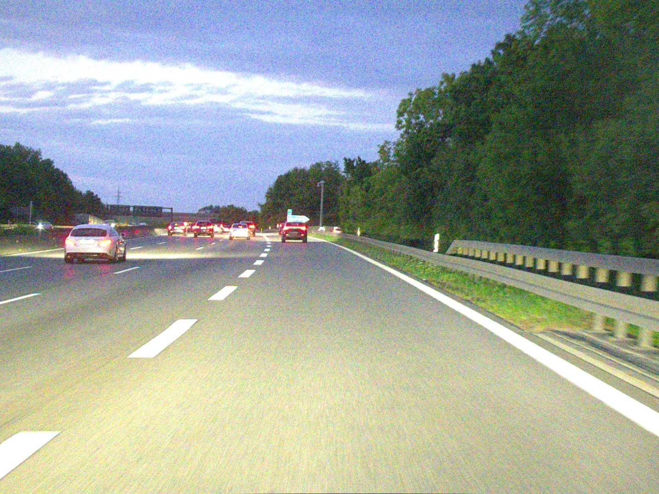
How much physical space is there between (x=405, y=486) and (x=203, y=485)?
3.89 feet

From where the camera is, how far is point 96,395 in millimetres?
12466

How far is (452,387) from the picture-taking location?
1329 centimetres

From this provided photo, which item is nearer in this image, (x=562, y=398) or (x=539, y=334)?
(x=562, y=398)

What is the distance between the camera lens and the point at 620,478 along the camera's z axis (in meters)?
8.58

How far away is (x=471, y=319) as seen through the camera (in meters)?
22.4

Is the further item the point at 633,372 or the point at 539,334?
the point at 539,334

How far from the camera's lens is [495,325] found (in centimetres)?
2100

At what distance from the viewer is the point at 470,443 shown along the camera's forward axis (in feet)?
32.4

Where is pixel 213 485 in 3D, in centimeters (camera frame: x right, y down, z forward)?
(-67, 138, 824)

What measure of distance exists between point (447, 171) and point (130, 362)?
175 ft

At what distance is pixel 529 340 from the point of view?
60.4ft

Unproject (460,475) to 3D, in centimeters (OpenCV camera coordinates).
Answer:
(80, 139, 863)

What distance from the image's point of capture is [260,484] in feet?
27.0

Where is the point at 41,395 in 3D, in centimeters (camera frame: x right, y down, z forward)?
(-258, 132, 1268)

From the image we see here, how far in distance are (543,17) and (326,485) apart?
129 feet

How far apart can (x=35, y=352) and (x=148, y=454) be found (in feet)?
25.3

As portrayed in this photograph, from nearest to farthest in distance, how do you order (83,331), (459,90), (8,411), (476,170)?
(8,411)
(83,331)
(476,170)
(459,90)

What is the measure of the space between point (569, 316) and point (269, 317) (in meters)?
5.11

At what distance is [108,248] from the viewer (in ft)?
162

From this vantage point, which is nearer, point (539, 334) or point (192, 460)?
point (192, 460)

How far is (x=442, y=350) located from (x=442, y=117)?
178ft

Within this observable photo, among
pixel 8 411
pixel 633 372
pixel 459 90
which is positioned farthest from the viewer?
pixel 459 90
